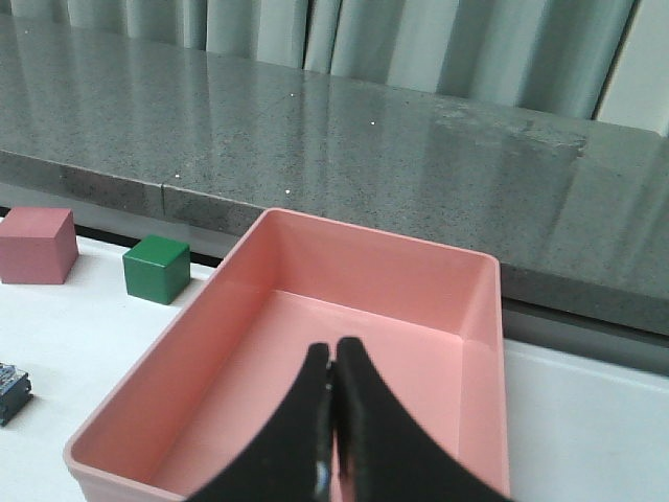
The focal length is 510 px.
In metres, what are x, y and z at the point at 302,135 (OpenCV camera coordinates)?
(-0.051, -0.148, 0.725)

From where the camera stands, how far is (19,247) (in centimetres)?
52.7

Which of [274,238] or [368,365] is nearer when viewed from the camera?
[368,365]

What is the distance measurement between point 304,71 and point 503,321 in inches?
26.13

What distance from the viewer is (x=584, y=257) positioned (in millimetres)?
524

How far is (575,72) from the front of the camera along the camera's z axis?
3.032 ft

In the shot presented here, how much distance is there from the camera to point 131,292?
53.5 cm

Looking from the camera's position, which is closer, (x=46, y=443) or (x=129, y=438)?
(x=129, y=438)

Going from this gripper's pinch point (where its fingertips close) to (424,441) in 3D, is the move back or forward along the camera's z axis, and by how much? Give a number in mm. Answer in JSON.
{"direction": "back", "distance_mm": 43}

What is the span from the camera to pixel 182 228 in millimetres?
580

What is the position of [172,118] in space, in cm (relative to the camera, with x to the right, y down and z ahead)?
(-23.3, -17.1, 72.3)

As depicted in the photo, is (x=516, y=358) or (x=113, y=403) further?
(x=516, y=358)

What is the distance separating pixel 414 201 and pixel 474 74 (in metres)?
0.481

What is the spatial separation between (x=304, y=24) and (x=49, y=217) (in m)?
0.615

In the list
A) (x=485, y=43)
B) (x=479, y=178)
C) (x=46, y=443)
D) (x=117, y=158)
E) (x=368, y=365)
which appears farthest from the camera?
(x=485, y=43)

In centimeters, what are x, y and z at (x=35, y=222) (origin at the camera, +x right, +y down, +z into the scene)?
(-31.9, -1.9, 54.3)

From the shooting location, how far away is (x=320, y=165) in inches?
25.47

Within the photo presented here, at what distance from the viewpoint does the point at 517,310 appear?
529 mm

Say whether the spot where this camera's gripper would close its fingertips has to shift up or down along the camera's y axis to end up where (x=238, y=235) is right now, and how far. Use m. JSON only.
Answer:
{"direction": "up", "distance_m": 0.037}

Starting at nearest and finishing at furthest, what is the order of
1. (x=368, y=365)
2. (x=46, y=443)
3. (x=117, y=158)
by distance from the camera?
(x=368, y=365) < (x=46, y=443) < (x=117, y=158)

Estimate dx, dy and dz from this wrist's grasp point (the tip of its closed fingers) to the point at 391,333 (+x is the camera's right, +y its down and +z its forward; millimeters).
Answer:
(53, 63, 407)

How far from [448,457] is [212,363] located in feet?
1.300

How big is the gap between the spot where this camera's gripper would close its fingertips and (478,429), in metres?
0.301

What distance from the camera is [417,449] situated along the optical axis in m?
0.072

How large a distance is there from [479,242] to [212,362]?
0.942 ft

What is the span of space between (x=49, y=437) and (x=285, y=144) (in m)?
0.433

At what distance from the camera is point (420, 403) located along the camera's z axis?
1.473 ft
